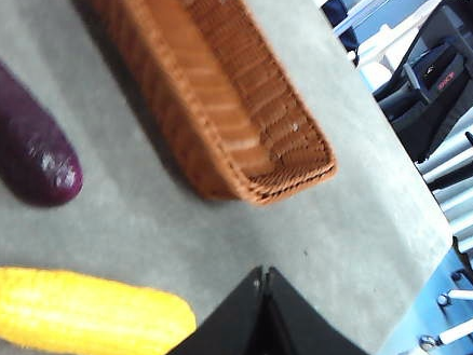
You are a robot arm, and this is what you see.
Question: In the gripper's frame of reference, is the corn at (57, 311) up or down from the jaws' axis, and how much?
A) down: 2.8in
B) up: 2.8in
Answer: A

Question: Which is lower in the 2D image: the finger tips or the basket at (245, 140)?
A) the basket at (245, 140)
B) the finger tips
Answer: B

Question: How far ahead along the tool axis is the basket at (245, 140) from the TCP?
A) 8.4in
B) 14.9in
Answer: B

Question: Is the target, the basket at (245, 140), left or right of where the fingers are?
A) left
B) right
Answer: A

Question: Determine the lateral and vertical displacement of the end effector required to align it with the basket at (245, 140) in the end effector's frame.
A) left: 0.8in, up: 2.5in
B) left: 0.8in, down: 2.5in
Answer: B

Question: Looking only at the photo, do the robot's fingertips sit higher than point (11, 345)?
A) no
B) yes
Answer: B

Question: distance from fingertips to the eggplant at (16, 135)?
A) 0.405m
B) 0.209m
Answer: B

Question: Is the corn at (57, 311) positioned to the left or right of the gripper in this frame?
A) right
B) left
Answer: B

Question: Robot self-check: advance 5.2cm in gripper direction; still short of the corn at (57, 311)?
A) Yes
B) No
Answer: A

